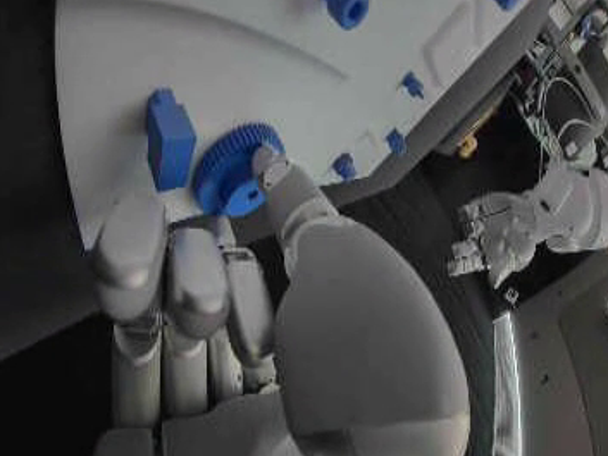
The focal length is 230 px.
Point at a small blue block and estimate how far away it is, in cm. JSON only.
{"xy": [167, 135], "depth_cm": 6.6}
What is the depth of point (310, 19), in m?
0.072
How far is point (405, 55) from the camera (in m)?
0.137
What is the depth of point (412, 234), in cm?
146.0
